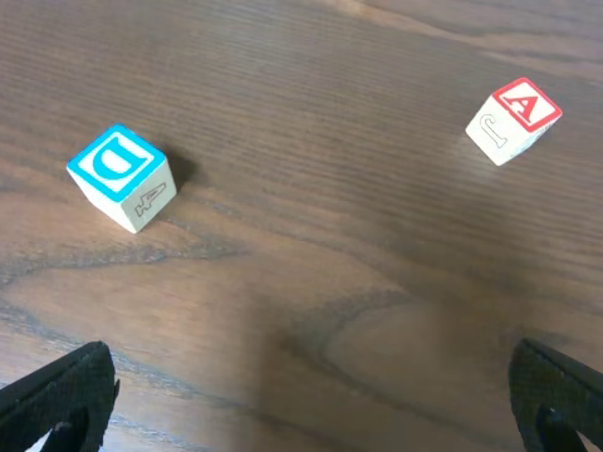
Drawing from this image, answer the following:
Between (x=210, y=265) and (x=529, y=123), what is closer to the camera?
(x=210, y=265)

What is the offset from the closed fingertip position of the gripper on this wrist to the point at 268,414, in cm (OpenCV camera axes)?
(-1.4, 4.0, 6.6)

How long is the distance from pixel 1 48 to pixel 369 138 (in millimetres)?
209

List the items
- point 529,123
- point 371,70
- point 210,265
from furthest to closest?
point 371,70 → point 529,123 → point 210,265

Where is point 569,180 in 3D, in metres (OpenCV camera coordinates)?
(0.153, -0.026, 0.229)

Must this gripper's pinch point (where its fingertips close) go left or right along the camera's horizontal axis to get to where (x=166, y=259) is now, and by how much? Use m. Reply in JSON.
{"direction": "left", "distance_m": 0.061}

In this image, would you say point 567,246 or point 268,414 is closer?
point 268,414

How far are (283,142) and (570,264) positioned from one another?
162mm

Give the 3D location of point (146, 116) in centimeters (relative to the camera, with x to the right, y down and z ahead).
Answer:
(-8.2, -5.8, 21.5)

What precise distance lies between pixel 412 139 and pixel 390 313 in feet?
0.33

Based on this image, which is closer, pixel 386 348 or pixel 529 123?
pixel 386 348

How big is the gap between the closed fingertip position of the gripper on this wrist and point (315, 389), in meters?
0.08

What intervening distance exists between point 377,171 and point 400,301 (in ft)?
0.23

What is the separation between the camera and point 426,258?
0.20 metres

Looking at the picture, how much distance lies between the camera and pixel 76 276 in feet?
0.58

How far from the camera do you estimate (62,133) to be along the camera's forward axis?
20.5 cm

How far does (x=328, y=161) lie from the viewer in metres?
0.22

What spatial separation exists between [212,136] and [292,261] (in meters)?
0.08

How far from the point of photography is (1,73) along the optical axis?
21.6cm

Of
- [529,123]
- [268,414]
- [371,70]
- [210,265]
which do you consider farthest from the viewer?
[371,70]

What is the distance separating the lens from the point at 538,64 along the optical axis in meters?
0.27

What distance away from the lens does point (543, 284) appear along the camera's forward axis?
19.9cm

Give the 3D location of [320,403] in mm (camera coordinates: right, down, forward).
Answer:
(8, 72, 165)

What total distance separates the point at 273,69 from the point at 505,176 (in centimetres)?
14.6

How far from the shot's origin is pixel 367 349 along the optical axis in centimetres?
17.6

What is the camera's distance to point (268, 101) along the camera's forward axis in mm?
229

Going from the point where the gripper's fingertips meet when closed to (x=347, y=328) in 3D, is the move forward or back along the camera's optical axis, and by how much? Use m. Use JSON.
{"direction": "forward", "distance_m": 0.084}
